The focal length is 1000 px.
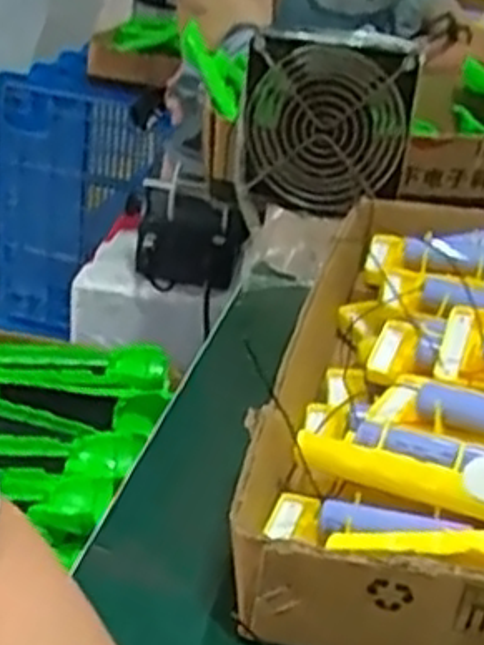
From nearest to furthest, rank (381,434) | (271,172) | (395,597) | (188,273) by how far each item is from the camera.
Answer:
(395,597) → (381,434) → (271,172) → (188,273)

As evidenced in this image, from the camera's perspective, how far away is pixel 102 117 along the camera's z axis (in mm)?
1949

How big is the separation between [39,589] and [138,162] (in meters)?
1.681

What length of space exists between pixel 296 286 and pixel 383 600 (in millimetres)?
400

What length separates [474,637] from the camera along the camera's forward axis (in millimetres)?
371

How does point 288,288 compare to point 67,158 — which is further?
point 67,158

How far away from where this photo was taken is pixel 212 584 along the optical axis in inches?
17.10

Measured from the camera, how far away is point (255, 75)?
72.9 centimetres

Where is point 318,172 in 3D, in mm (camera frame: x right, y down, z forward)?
(56, -110, 745)

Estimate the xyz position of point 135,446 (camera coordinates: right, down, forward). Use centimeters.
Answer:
(-7.9, 9.2, 73.7)

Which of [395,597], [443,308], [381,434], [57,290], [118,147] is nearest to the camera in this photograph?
[395,597]

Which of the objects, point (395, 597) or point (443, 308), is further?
point (443, 308)

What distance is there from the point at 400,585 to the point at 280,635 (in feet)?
0.204

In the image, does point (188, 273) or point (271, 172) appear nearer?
point (271, 172)

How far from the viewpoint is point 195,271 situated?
1.106 m

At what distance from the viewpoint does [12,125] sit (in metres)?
2.029

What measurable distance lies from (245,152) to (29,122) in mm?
1369

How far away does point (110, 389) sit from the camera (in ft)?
2.585

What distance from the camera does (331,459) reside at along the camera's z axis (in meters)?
0.449

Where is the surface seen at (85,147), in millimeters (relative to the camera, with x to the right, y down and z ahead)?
(-308, -343, 1991)

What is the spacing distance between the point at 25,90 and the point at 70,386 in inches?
52.92

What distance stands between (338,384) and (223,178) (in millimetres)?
318

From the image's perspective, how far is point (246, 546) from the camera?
38.4 cm
